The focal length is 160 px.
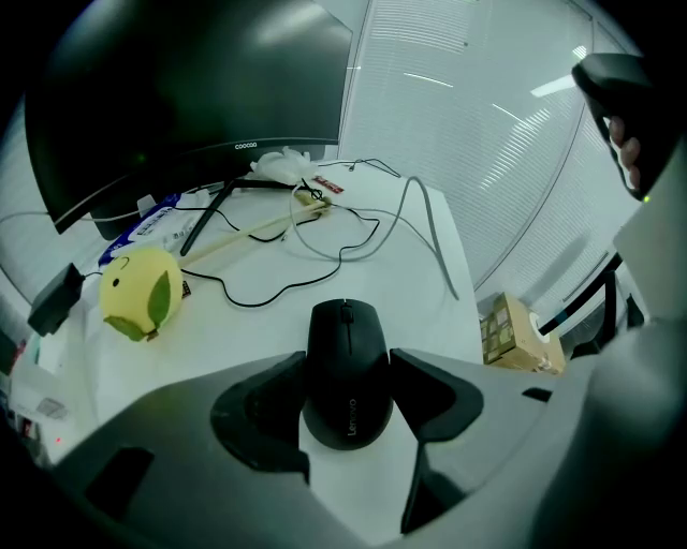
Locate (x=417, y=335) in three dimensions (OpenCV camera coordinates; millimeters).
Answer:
(76, 65, 155)

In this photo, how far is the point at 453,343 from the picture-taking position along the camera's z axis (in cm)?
15.3

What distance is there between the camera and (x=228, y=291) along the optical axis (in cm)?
15.1

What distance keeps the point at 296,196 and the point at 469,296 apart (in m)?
0.378

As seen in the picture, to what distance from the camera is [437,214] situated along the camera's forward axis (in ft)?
1.394

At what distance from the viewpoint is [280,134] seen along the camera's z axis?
25.5cm

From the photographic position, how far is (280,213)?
0.272 meters

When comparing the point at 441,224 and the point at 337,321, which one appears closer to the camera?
the point at 337,321

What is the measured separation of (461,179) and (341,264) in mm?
881

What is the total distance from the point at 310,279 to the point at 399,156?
88.2cm

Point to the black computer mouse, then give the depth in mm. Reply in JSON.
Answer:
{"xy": [346, 366], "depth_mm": 94}

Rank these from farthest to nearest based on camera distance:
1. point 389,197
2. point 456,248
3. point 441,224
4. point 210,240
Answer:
point 389,197 > point 441,224 > point 456,248 > point 210,240

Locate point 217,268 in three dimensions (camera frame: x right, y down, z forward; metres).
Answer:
(-0.153, -0.005, 0.168)

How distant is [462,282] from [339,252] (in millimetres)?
203

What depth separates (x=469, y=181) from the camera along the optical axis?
2.101 ft

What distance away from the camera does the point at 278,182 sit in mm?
326

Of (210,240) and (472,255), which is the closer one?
(210,240)

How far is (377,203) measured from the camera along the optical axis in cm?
38.8
